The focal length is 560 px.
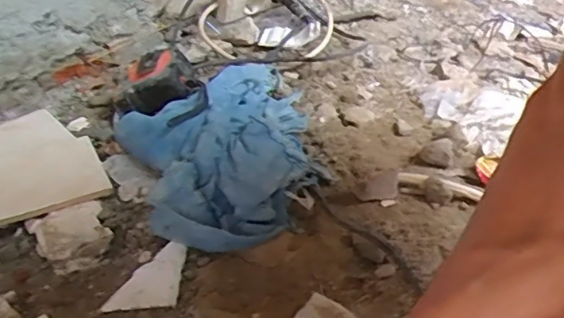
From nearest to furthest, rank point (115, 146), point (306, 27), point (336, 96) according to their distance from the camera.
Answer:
point (115, 146)
point (336, 96)
point (306, 27)

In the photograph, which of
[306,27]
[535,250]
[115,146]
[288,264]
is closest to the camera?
[535,250]

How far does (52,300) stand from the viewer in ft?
1.501

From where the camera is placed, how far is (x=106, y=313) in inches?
17.13

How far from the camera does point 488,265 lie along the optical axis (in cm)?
18.6

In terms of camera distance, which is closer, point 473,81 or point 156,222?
point 156,222

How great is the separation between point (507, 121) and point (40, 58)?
1.933ft

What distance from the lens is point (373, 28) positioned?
874 mm

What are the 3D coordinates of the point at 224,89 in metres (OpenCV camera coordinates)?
(-0.067, -0.081, 0.648)

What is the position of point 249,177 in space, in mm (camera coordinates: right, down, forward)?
(-29, 17, 503)

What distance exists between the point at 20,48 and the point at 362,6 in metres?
0.547

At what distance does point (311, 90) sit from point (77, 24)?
341mm

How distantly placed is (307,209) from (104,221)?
0.618ft

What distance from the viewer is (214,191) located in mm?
492

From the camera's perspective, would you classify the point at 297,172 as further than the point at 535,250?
Yes

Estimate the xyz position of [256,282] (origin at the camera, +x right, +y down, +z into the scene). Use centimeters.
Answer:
(-2.1, 10.2, 45.9)

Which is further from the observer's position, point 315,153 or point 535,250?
point 315,153

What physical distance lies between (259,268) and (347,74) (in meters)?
0.367

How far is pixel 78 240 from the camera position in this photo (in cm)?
48.1

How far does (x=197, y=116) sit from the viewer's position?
0.551 meters

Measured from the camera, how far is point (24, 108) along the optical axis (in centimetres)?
71.0

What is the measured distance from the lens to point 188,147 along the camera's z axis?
0.527 m
